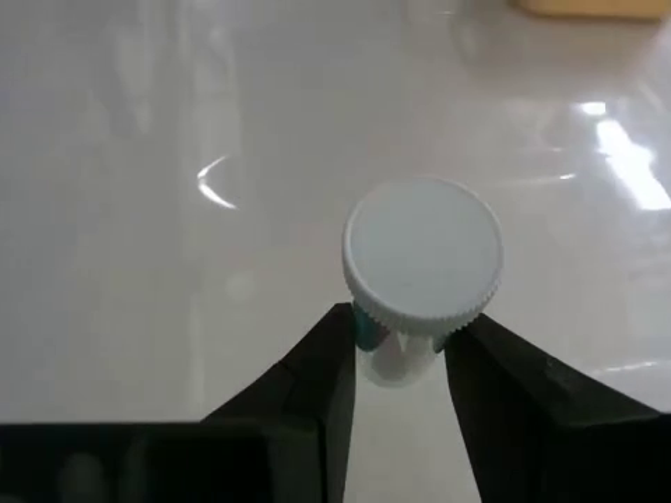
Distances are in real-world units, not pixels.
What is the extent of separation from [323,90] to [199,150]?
96mm

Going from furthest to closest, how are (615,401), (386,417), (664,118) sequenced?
1. (664,118)
2. (386,417)
3. (615,401)

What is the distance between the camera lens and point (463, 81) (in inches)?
13.09

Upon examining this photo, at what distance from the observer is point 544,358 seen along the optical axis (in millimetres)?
76

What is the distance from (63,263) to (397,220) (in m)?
0.21

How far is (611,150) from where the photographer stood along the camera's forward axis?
1.020ft

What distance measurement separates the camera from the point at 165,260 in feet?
0.78

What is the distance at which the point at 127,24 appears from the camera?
0.33 meters

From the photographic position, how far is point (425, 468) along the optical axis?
0.643ft

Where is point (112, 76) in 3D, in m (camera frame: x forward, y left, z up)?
(0.300, 0.142, 0.113)

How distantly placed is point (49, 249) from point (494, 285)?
23.5cm

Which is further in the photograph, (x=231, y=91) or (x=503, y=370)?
(x=231, y=91)

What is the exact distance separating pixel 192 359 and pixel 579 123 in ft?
1.00

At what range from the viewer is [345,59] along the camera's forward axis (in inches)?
13.07

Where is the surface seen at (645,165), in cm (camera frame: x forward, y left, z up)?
(30.6, -21.9, 6.1)

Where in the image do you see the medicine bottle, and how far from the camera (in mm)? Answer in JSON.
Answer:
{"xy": [420, 273], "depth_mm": 67}

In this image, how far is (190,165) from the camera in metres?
0.27

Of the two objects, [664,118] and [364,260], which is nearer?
[364,260]
